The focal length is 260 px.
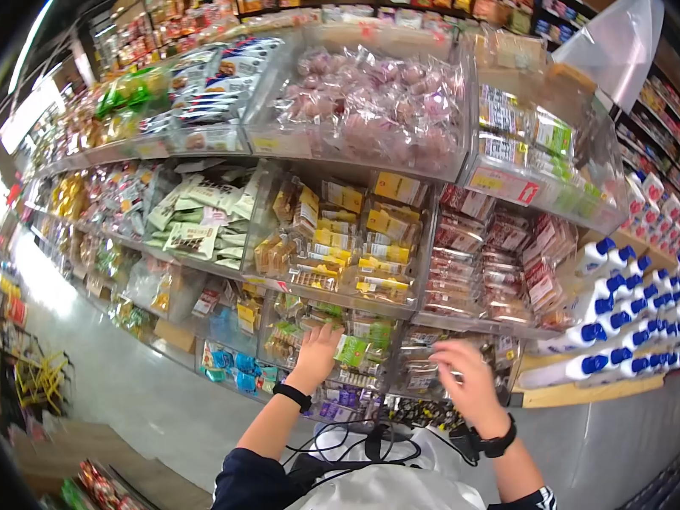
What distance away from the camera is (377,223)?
1.637 feet

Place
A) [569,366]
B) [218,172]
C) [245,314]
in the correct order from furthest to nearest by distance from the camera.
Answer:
1. [245,314]
2. [218,172]
3. [569,366]

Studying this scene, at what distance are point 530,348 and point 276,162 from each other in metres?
0.734

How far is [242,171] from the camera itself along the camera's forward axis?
53.6 centimetres

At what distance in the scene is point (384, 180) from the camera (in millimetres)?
461

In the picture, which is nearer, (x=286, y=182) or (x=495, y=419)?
(x=495, y=419)

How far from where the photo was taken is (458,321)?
0.387 metres

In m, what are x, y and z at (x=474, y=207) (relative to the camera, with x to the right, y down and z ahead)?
(0.249, -0.090, 0.437)

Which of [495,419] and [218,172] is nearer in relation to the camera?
[495,419]

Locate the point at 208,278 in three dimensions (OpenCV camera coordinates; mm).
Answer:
(-439, 76, 795)

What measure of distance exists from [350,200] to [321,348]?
0.297 meters

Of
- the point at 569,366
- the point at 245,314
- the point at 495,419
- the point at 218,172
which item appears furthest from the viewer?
the point at 245,314

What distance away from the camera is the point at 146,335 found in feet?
2.668

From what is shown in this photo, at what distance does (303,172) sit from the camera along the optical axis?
0.539 meters

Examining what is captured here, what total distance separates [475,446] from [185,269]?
817mm

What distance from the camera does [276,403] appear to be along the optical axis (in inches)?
14.40

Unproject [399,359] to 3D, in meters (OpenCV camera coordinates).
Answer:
(0.132, 0.237, 0.547)

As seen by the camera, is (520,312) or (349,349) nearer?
(520,312)

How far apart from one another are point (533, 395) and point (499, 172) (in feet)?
1.912

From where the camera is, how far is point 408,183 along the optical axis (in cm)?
45.2

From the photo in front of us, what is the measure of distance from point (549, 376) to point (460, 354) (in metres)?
0.305

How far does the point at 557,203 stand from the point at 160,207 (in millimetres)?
797

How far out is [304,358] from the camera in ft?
1.499
